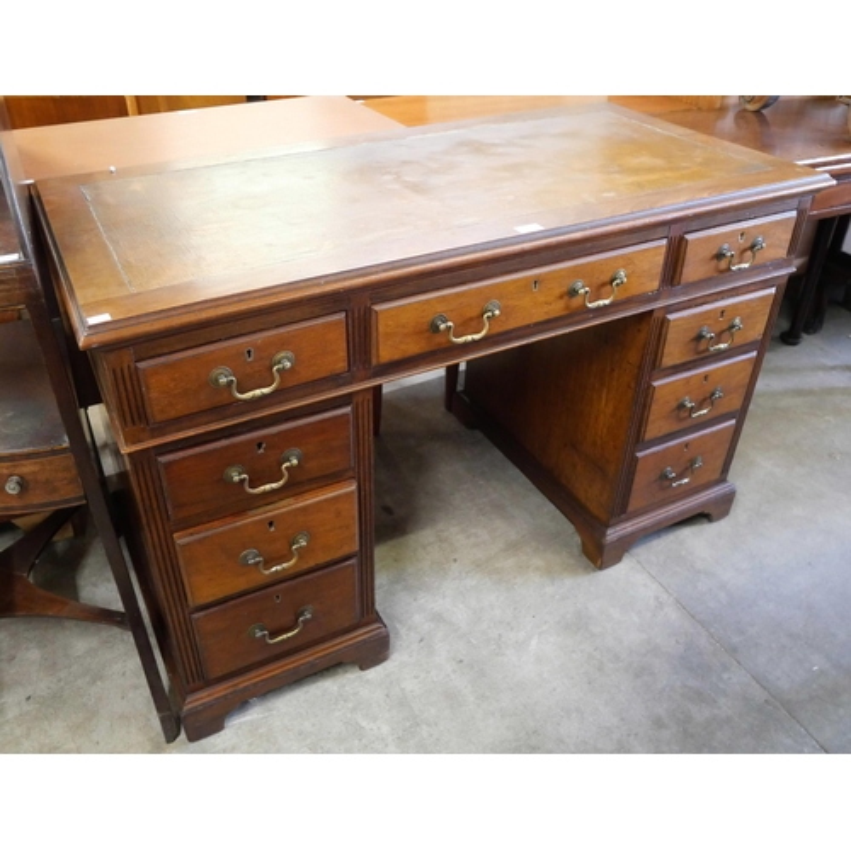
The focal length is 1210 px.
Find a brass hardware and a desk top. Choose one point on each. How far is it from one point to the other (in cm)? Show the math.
Brass hardware: pixel (252, 394), depth ≈ 157.3 cm
Desk top: pixel (378, 213), depth ≈ 171.5 cm
Offset in the image plane ≈ 30.4 cm
Depth offset = 171.5 - 157.3 = 14.2 cm
Straight-line distance = sqrt(offset in the image plane^2 + depth offset^2) = sqrt(30.4^2 + 14.2^2) = 33.6 cm
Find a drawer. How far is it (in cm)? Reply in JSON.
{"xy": [513, 302], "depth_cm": 171.4}
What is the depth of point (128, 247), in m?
1.607
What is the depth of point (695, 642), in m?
2.075
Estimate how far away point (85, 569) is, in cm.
218.8
